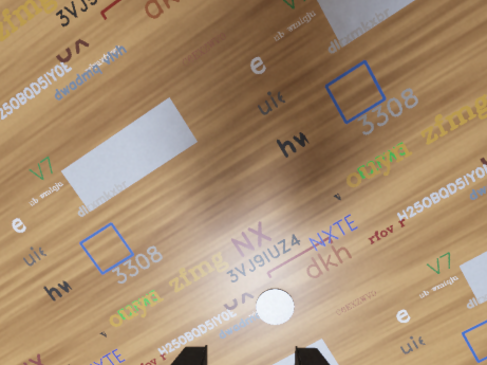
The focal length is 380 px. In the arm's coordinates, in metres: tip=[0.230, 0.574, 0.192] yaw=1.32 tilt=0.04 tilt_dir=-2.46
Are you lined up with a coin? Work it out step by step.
Coin: at (275, 306)
Going straight down, the gripper lands at: (257, 272)
Offset right in the picture ≈ 0.012 m
Offset up in the picture ≈ -0.022 m
Picture right, in the arm's axes = (cos(yaw), sin(yaw)) = (cos(1.32), sin(1.32)) = (0.248, 0.969)
Picture up, in the arm's axes = (-sin(yaw), cos(yaw)) = (-0.969, 0.248)
Move = offset right · picture right + offset up · picture up = 0.012 · (0.248, 0.969) + (-0.022) · (-0.969, 0.248) = (0.024, 0.006) m
Goal = tip + move = (0.230, 0.574) + (0.024, 0.006) = (0.254, 0.580) m
Distance to move = √(0.024² + 0.006²) = 0.025 m
Lined up (within 0.02 m)? 0.025 ≥ 0.02, so no
